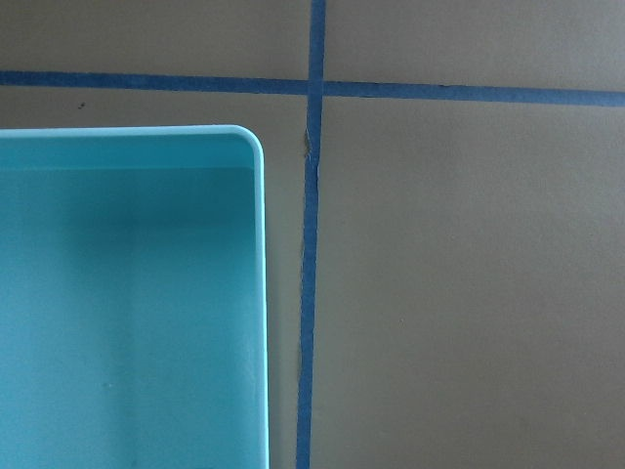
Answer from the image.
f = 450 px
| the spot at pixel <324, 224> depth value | 32.0 cm |
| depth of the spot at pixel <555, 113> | 31.9 cm |
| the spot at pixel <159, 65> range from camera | 31.1 cm |
